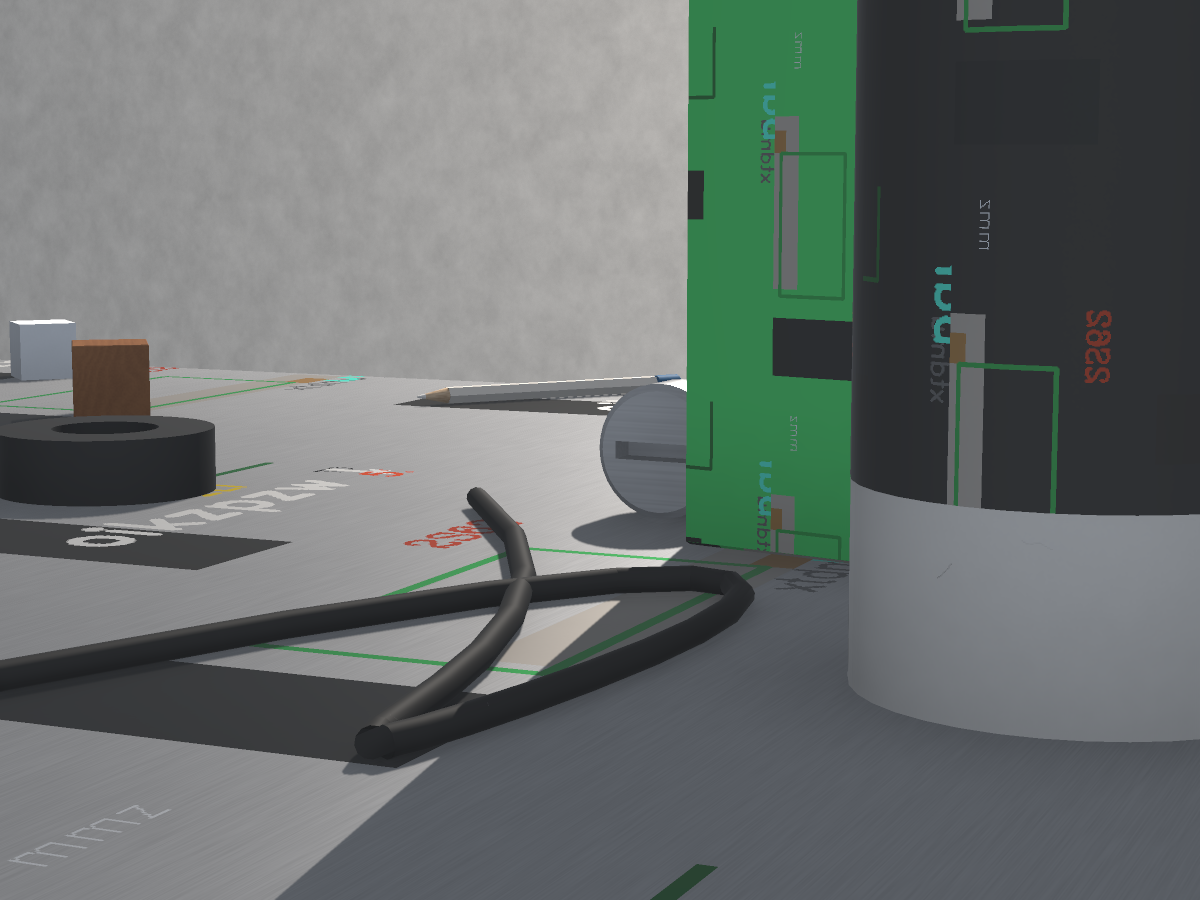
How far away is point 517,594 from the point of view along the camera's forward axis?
0.507 metres

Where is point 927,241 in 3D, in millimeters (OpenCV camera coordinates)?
(58, -37, 409)

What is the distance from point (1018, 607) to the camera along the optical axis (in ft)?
1.329

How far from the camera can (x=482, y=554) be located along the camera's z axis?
1.938ft

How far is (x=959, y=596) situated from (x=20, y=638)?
0.202 meters

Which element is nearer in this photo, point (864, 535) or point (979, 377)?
point (979, 377)

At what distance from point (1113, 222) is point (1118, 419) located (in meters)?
0.034

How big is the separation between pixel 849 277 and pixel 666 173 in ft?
10.211

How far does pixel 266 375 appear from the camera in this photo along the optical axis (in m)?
1.058

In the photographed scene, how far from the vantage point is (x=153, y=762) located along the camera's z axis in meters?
0.390

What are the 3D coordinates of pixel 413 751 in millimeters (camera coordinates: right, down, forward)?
(-32, 51, 394)

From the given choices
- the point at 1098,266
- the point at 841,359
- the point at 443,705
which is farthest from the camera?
the point at 841,359

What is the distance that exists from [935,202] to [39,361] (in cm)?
70.2

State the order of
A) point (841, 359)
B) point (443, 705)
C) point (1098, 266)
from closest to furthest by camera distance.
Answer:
point (1098, 266) < point (443, 705) < point (841, 359)

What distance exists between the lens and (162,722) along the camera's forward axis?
1.369 feet

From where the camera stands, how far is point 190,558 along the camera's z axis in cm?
58.5

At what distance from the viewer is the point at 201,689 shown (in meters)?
0.443

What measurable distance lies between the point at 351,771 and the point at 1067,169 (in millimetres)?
158

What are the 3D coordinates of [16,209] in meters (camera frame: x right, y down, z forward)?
(-1.150, -0.474, 4.561)

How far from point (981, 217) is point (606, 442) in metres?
0.261

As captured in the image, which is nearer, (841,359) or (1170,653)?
(1170,653)

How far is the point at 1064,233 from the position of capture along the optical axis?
1.294 feet
